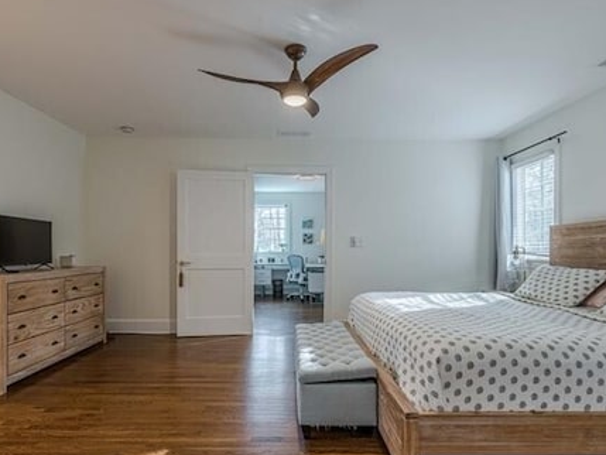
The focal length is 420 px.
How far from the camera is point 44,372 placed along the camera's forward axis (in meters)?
3.68

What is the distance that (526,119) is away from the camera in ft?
15.1

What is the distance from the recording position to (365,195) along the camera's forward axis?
5.50m

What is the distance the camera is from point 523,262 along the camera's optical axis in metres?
4.83

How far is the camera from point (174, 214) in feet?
17.6

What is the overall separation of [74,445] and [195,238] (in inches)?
122

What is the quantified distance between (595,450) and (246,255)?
4051mm

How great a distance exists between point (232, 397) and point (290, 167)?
10.3 ft

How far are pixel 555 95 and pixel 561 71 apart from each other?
0.60 meters

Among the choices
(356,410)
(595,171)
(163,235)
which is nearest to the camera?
(356,410)

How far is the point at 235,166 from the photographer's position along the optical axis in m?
5.44

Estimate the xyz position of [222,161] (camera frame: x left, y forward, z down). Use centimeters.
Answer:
(104, 544, -84)

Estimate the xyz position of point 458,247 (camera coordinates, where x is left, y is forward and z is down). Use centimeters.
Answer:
(-203, 548, 28)

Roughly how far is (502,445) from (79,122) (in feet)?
16.3

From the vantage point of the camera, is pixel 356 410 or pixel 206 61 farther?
pixel 206 61

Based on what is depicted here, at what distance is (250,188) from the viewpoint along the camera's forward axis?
5.34 m

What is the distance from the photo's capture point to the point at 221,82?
358 centimetres

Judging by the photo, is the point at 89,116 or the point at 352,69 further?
the point at 89,116

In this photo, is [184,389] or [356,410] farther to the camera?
[184,389]

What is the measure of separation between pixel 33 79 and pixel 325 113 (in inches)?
104

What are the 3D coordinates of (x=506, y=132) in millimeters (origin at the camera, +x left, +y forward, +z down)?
(-2464, 5122, -1147)

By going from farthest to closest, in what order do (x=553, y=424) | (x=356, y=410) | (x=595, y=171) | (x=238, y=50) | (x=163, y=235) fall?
(x=163, y=235), (x=595, y=171), (x=238, y=50), (x=356, y=410), (x=553, y=424)

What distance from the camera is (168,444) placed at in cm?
232
